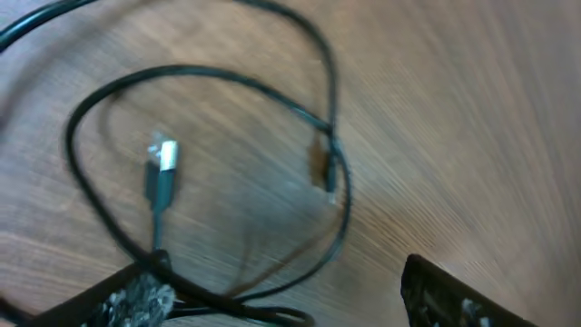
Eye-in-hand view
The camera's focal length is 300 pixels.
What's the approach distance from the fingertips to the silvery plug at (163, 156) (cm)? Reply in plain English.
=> Along the gripper's pointing direction, the silvery plug at (163, 156) lies ahead of the fingertips by 4.4 cm.
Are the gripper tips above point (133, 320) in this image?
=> Yes.
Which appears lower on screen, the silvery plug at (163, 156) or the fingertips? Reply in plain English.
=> In the frame, the fingertips appear lower than the silvery plug at (163, 156).
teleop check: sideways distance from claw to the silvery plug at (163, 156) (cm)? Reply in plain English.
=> Measured sideways from the fingers, the position of the silvery plug at (163, 156) is 5.4 cm to the left.
